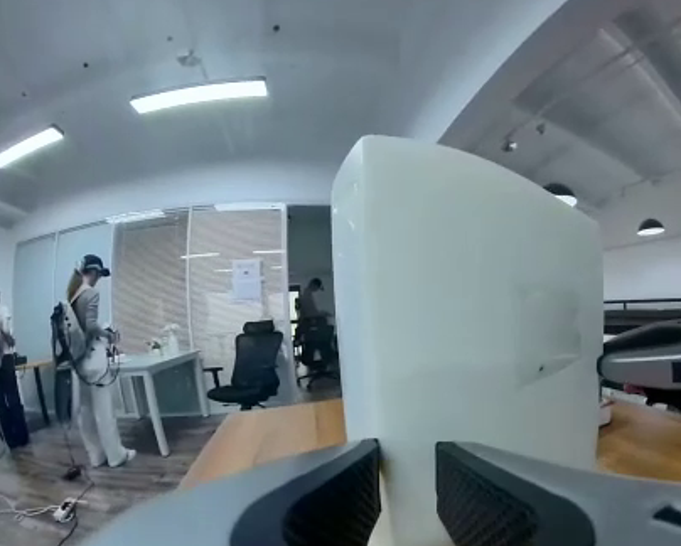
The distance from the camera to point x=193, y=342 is 2.69 meters.
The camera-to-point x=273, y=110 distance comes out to 2.99 meters.
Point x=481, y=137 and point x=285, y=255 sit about 3.10 meters from each other.
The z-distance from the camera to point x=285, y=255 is 2.94 meters.
